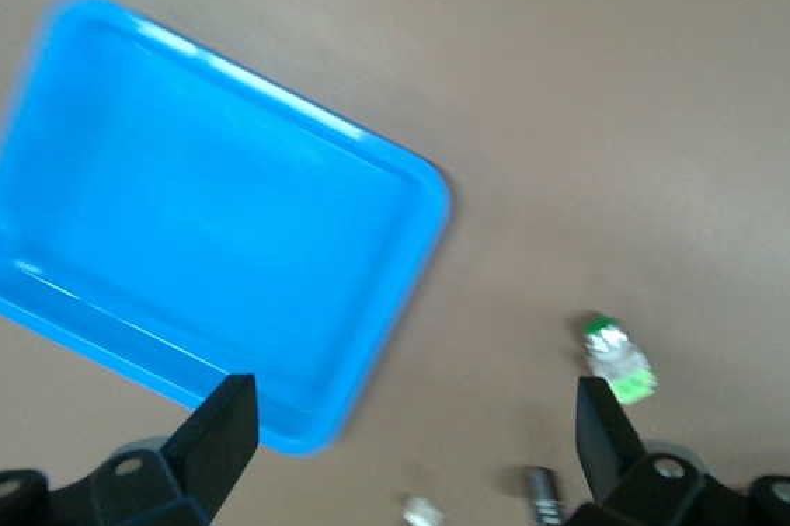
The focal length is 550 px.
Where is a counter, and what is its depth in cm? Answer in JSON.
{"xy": [670, 69], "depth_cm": 42.1}
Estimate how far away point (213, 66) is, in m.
0.41
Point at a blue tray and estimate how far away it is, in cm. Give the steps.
Location: (208, 237)
Edge pixels: (119, 374), (268, 81)
Span in pixels = √((268 − 119)² + (374 − 81)²) = 329 px
Real span ≈ 26.3 cm
Distance from the camera = focal length × real span / span in pixels = 550 × 26.3 / 329 = 44.0 cm
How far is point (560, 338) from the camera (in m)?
0.45
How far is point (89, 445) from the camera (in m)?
0.47
